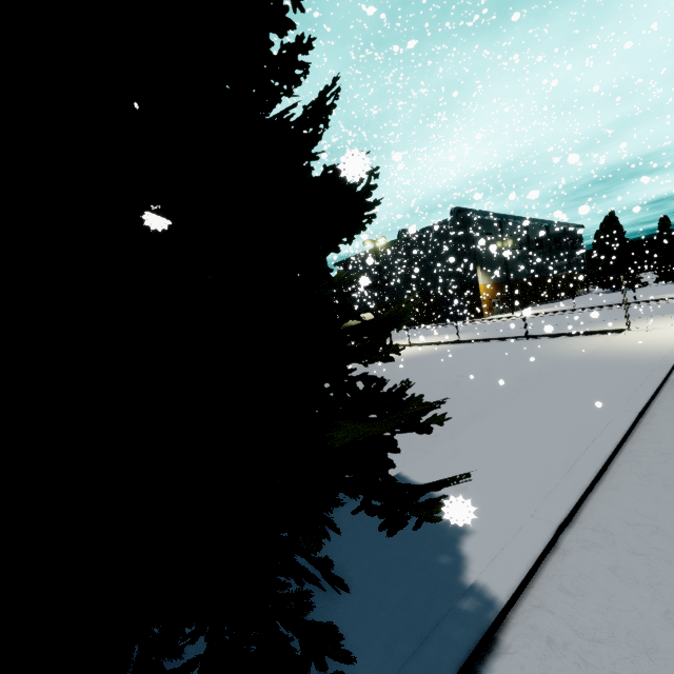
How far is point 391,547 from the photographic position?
462cm

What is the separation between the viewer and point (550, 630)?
3279 millimetres

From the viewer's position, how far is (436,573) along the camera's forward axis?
4.03 meters

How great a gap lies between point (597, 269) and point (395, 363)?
7563 cm

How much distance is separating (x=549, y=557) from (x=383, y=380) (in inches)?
136

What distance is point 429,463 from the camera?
6879 mm

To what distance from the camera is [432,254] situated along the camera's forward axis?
54812 millimetres

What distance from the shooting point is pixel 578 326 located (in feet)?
75.7

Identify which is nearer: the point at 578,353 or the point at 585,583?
the point at 585,583

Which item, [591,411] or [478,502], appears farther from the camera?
[591,411]

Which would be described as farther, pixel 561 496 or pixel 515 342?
pixel 515 342

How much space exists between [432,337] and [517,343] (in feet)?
41.0

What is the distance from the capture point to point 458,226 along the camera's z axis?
50594 millimetres

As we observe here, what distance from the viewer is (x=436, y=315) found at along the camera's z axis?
184 feet

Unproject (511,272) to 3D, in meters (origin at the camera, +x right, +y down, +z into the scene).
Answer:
(28.78, -10.70, 55.66)

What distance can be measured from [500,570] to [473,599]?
0.56 meters

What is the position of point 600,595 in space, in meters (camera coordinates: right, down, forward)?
(2.78, 2.73, 3.55)

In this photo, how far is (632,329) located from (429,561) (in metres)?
21.1

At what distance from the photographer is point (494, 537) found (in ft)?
14.6

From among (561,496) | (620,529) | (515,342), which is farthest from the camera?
(515,342)

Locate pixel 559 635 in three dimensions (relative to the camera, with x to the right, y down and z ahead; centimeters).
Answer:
(212, 284, 321)

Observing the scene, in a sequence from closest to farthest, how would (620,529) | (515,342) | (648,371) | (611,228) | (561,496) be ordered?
1. (620,529)
2. (561,496)
3. (648,371)
4. (515,342)
5. (611,228)

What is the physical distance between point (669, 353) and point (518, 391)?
598 centimetres
